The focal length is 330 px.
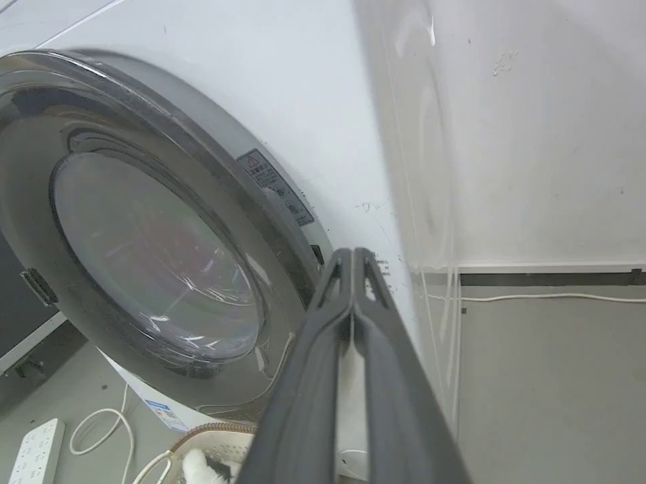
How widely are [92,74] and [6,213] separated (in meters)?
0.31

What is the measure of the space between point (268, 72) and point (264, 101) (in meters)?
0.02

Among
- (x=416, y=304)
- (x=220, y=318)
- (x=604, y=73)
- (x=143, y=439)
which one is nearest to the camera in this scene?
(x=416, y=304)

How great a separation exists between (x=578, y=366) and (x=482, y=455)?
0.901 ft

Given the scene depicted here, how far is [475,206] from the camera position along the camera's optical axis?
76.3 centimetres

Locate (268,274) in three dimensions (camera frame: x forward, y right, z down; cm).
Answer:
(26.6, -4.3, 2.5)

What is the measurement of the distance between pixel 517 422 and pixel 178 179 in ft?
2.22

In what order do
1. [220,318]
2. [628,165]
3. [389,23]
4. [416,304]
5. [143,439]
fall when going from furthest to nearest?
[143,439] → [628,165] → [220,318] → [416,304] → [389,23]

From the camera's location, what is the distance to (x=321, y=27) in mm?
198

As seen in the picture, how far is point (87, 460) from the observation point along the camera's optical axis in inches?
30.96

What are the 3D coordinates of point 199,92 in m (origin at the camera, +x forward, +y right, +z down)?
(0.251, -0.093, -0.113)

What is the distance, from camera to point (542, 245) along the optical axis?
75.0cm

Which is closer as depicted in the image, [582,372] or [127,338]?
[127,338]

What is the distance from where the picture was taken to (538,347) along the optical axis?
2.240 ft

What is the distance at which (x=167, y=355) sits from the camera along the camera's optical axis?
1.624ft

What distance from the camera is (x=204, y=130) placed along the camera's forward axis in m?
0.23

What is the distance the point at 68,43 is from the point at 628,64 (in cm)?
80.1

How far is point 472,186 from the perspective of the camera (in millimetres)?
740

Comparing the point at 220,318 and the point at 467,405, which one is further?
the point at 467,405

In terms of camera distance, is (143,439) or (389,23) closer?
(389,23)

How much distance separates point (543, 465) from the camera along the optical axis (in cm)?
50.4

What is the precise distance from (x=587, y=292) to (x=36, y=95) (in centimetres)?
102.2

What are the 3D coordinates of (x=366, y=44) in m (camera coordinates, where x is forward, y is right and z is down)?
(0.196, 0.026, -0.120)
